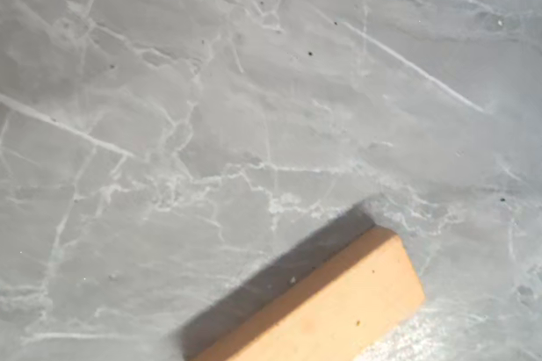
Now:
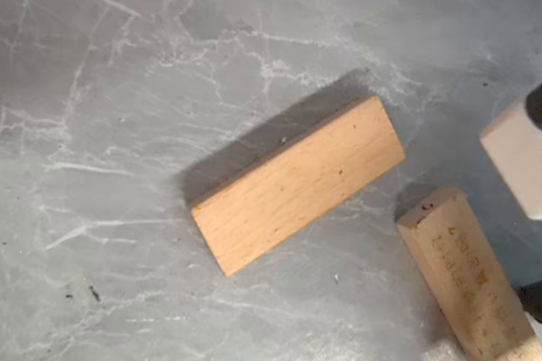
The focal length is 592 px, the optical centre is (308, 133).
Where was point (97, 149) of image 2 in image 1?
[84, 313]
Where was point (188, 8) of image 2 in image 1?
[188, 143]
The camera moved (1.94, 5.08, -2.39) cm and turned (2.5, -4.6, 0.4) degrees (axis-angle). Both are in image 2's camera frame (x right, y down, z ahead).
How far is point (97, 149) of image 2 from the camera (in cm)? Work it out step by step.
Same point in image 1: (84, 313)
Lens distortion: small, but non-square pixels can throw off triangulation
Depth by eye ≈ 19.5 cm
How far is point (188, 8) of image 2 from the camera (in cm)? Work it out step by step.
Same point in image 1: (188, 143)
Lens distortion: small, but non-square pixels can throw off triangulation
Depth by eye ≈ 20.3 cm
